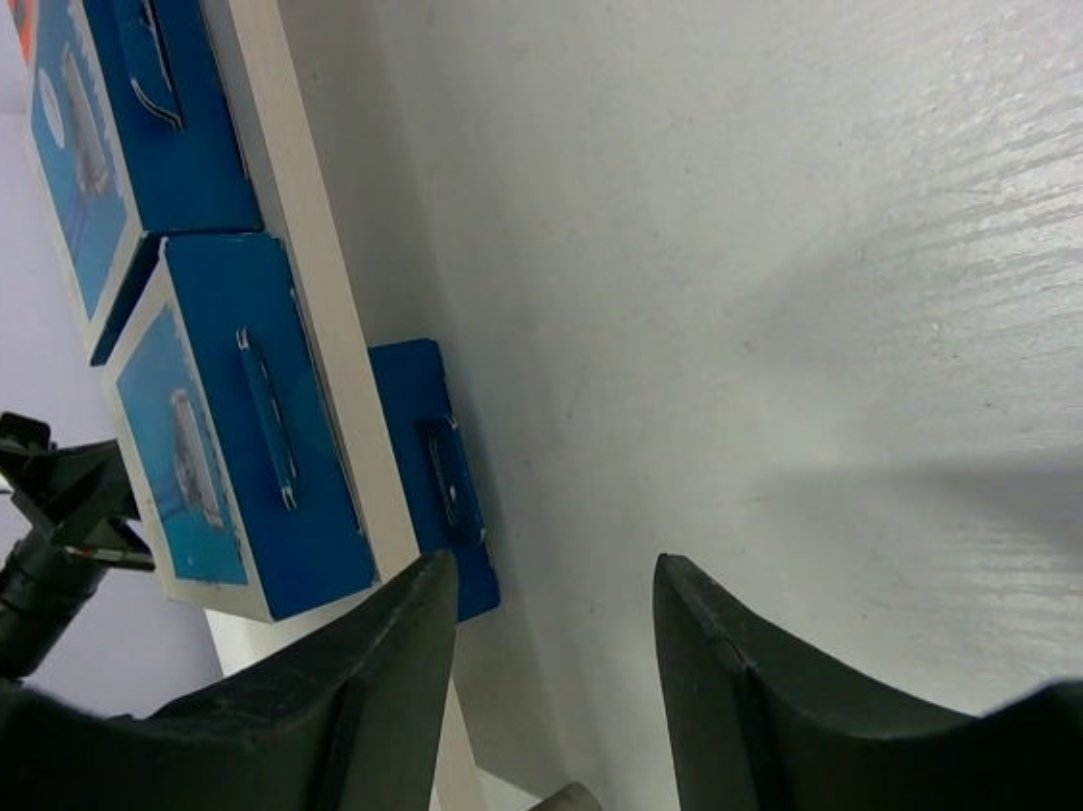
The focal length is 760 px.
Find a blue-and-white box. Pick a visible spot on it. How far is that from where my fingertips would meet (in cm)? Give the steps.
Where the fingertips would meet: at (541, 554), depth: about 14.9 cm
Blue-and-white box: at (254, 533), depth: about 21.5 cm
Forward = object depth - fingertip depth = 21.5 - 14.9 = 6.6 cm
Right of the fingertips: about -8.3 cm
Down from the fingertips: about 0.3 cm
Total distance = sqrt(forward^2 + right^2 + down^2) = sqrt(6.6^2 + (-8.3)^2 + 0.3^2) = 10.6 cm
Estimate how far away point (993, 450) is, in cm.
14.4
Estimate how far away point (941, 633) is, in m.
0.161
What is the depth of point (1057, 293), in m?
0.129
